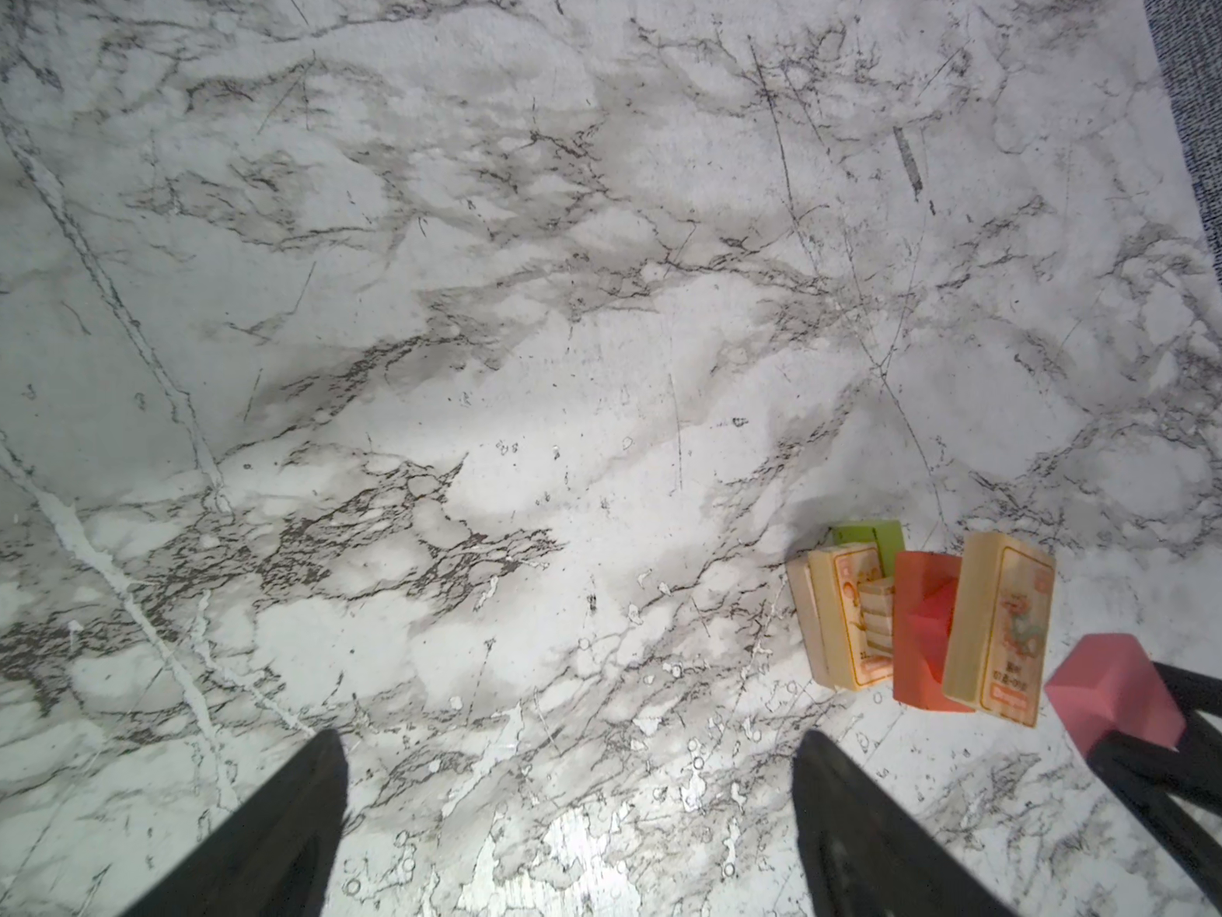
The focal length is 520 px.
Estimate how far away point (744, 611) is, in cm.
25.9
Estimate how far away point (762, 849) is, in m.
0.25
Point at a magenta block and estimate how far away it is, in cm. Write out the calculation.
Location: (1107, 691)
Edge pixels: (1067, 728), (1158, 674)
Size in pixels = √((1158 − 1067)² + (728 − 674)²) = 106 px
Real size ≈ 3.4 cm
Depth = focal length × real size / size in pixels = 520 × 3.4 / 106 = 16.7 cm
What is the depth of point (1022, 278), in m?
0.34
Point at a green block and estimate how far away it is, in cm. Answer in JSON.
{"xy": [853, 533], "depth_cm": 26.5}
